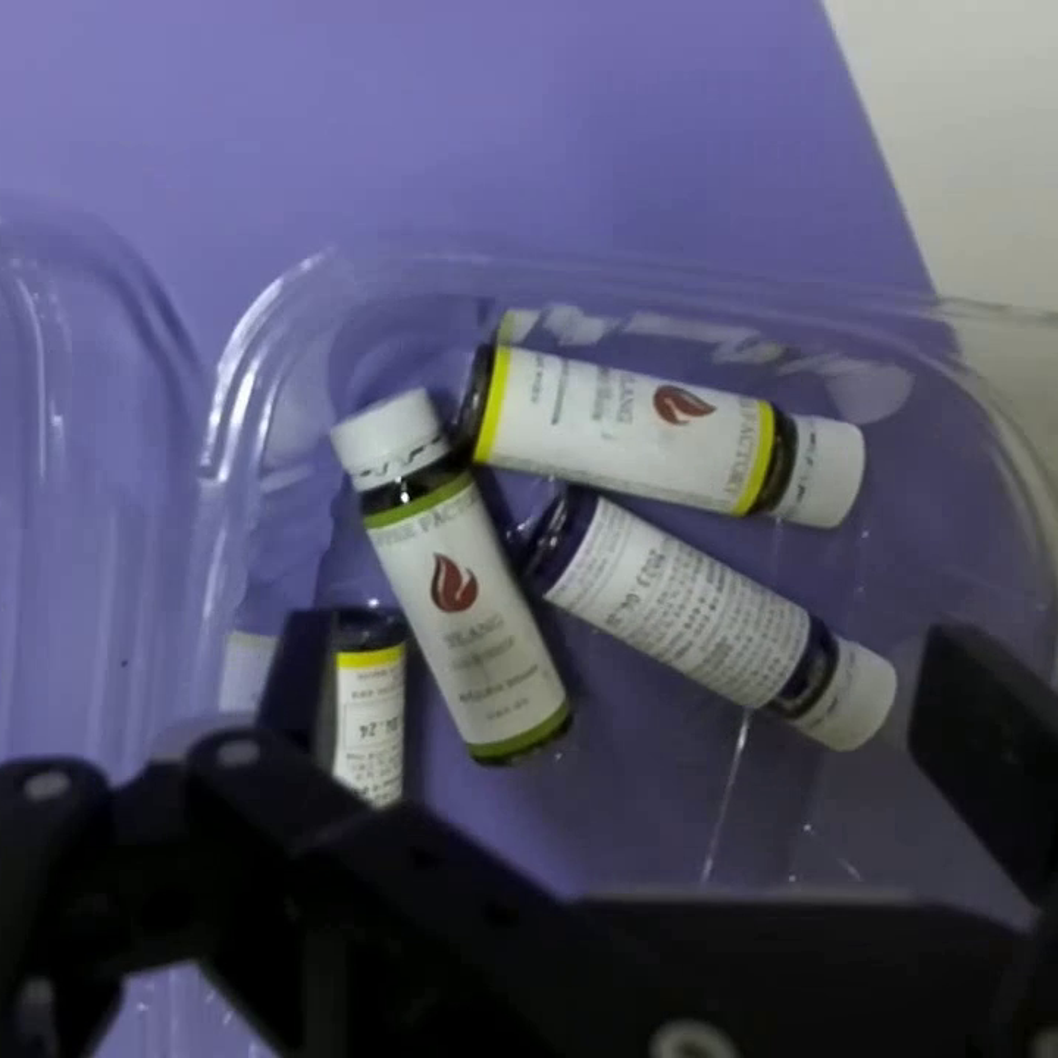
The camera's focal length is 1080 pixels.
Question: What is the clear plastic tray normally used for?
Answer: Holding or sorting small items

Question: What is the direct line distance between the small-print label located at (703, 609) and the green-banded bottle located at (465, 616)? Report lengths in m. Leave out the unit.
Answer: 0.048

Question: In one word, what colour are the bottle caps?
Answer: White

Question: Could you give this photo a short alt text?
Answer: Small labelled bottles lie in a clear plastic tray beneath a black robotic gripper.

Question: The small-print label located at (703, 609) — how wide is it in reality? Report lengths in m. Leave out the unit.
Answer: 0.023

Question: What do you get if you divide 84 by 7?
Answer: It comes to 12

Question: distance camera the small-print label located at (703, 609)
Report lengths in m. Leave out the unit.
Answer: 0.215

